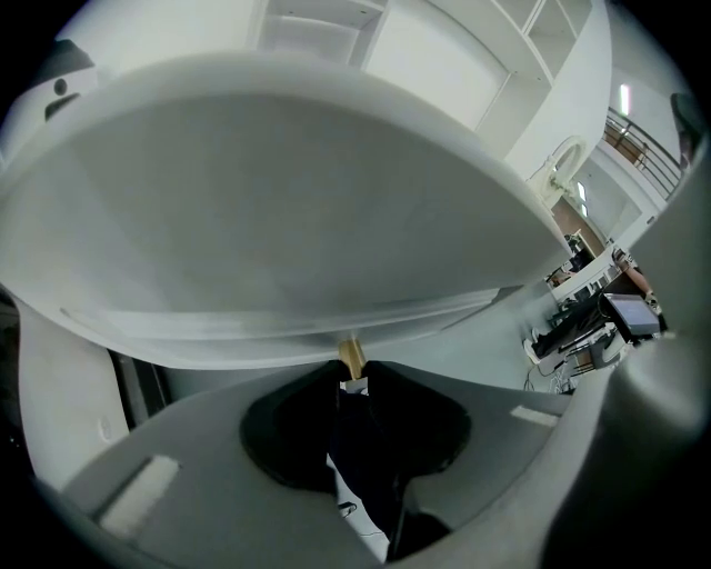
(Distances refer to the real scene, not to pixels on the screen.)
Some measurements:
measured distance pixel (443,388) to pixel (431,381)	0.7 cm.
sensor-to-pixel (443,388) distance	5.4 cm.
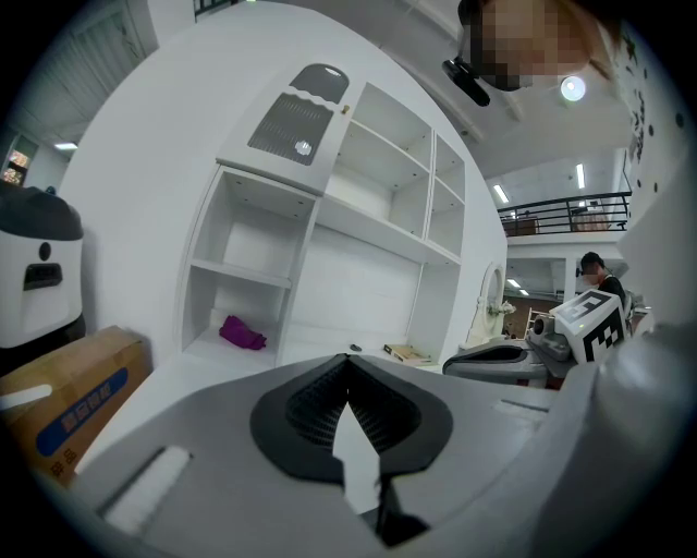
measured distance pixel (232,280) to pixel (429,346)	91.8 cm.
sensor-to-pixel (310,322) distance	66.5 cm.
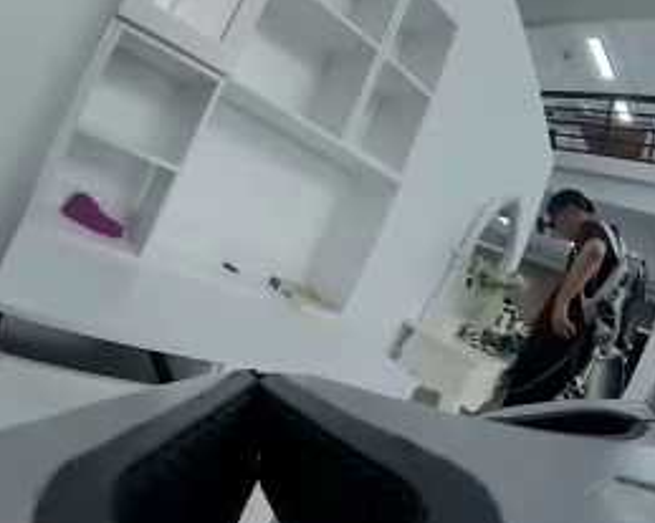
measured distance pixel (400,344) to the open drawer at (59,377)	170.5 cm.
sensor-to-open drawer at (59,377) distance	52.3 cm.
